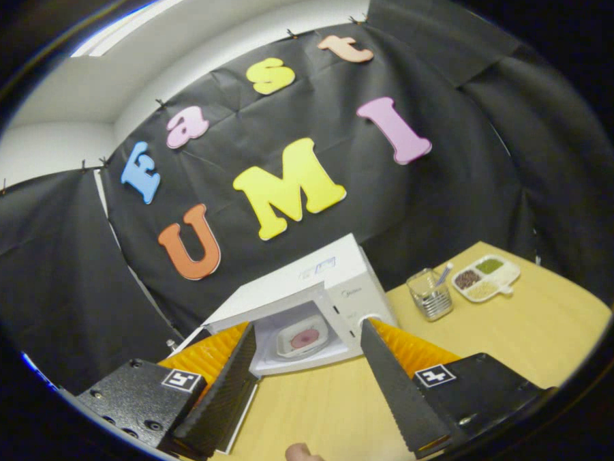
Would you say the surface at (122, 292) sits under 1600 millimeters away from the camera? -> Yes.
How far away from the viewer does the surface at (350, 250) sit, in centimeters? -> About 52.4 centimeters.
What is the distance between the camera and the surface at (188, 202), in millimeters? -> About 813 millimeters.
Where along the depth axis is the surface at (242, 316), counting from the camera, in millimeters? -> About 426 millimeters.
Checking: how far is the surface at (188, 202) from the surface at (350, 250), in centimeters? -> About 69.4 centimeters.
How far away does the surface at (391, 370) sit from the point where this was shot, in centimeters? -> About 8.3 centimeters.
